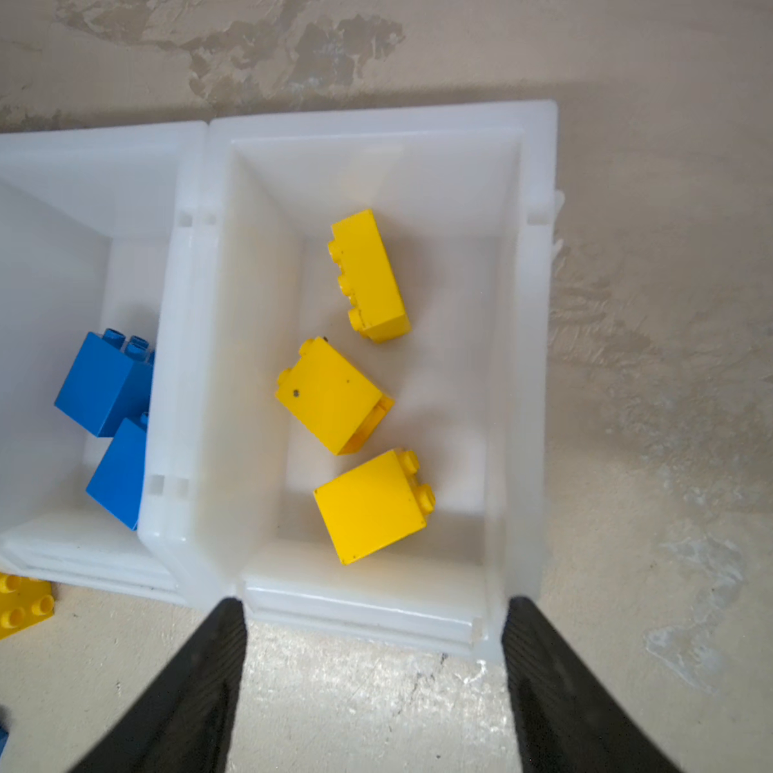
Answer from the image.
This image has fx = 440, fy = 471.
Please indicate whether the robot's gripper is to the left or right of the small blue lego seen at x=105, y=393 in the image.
Right
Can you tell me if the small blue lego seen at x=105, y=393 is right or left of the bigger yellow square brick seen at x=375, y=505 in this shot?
Left
